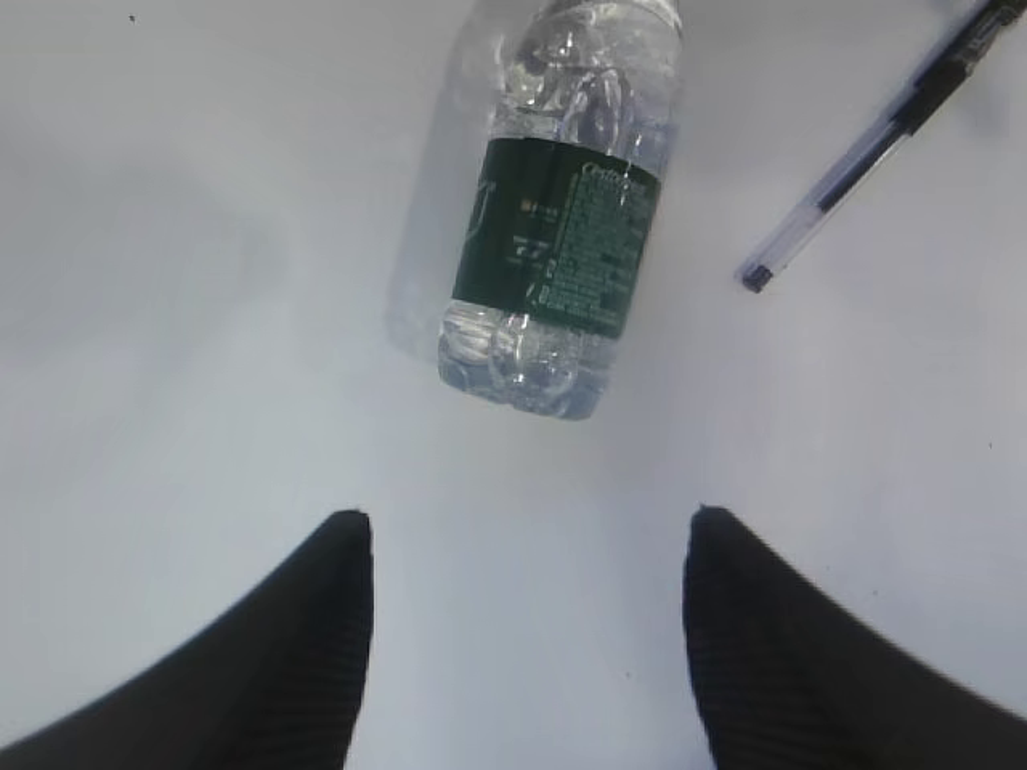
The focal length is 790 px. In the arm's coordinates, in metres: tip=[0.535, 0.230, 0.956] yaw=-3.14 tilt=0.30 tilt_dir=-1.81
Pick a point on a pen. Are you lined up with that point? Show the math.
Pen: at (875, 151)
Spot straight below the gripper: (487, 406)
Offset right in the image ≈ 0.146 m
Offset up in the image ≈ 0.098 m
Image right, in the arm's axes = (cos(yaw), sin(yaw)) = (cos(-3.14), sin(-3.14)) = (-1.000, -0.002)
Image up, in the arm's axes = (-sin(yaw), cos(yaw)) = (0.002, -1.000)
Move = offset right * image right + offset up * image up = 0.146 * (-1.000, -0.002) + 0.098 * (0.002, -1.000) = (-0.146, -0.098) m
Target = tip + move = (0.535, 0.230) + (-0.146, -0.098) = (0.389, 0.132) m
Length of the move = sqrt((-0.146)^2 + (-0.098)^2) = 0.176 m
Lined up (within 0.02 m)? 0.176 >= 0.02, so no
